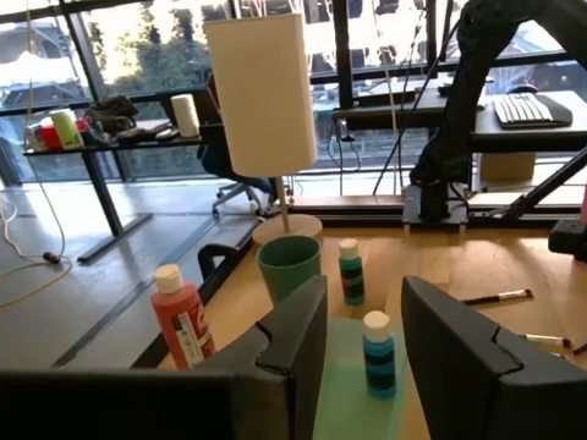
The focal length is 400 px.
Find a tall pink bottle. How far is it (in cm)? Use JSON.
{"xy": [177, 304], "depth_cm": 42.8}
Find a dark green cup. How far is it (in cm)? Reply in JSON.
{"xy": [291, 248], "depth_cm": 55.8}
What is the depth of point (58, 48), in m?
3.619
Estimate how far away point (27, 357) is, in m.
1.869
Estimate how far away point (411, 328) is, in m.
0.094
